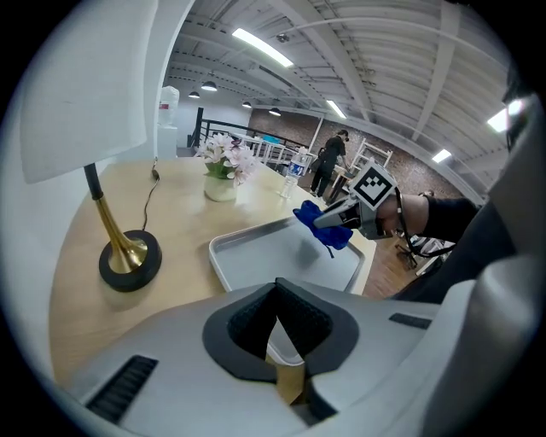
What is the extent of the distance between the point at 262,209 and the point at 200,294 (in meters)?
0.32

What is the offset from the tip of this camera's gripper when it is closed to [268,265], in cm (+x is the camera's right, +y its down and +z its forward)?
(-2.1, 5.2, 15.5)

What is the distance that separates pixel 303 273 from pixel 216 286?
0.18 meters

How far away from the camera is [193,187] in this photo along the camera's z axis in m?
0.43

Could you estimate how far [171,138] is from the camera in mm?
1127

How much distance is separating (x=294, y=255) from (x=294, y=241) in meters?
0.05

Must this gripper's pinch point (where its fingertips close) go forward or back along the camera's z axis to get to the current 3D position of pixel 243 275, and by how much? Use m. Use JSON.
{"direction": "forward", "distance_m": 0.118}

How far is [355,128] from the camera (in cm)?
363.6

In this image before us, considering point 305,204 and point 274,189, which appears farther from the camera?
point 274,189

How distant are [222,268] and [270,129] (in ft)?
23.10

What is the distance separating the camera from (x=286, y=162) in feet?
12.67

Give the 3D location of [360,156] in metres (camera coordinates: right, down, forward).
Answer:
(2.956, -2.034, 3.718)

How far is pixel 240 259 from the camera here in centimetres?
25.3

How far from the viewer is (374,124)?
3054mm

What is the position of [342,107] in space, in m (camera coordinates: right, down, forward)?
(2.235, -3.542, 3.192)

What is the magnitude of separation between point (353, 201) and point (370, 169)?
0.229 ft

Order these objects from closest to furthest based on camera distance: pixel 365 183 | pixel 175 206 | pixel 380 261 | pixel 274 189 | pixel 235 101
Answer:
pixel 365 183, pixel 175 206, pixel 274 189, pixel 380 261, pixel 235 101

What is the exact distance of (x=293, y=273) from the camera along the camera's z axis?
10.44 inches

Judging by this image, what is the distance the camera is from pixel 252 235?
31.6 centimetres

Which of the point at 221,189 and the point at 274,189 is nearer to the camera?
the point at 221,189

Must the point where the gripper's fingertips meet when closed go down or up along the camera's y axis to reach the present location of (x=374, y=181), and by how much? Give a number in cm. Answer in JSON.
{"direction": "up", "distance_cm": 11.3}

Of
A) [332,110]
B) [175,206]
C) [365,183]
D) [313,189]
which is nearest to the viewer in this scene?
[365,183]

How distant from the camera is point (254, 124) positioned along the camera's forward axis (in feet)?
19.25

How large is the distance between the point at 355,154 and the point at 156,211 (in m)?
5.24

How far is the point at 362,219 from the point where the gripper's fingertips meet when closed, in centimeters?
19.9

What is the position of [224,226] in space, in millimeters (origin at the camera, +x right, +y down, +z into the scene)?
(-132, 29, 329)

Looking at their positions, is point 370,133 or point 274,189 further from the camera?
point 370,133
